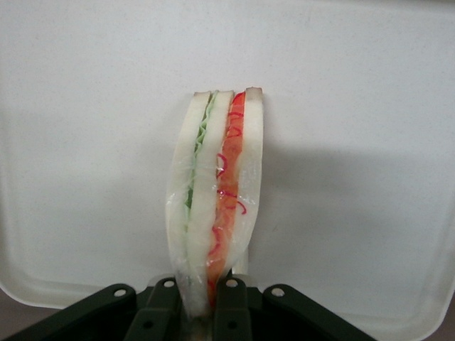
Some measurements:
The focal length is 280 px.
Question: Does the sandwich fit in 7.9 cm of space side to side? (yes/no)
Answer: yes

Question: How much distance separates the camera from the sandwich in centimeters?
Answer: The sandwich lies at roughly 13.4 cm from the camera.

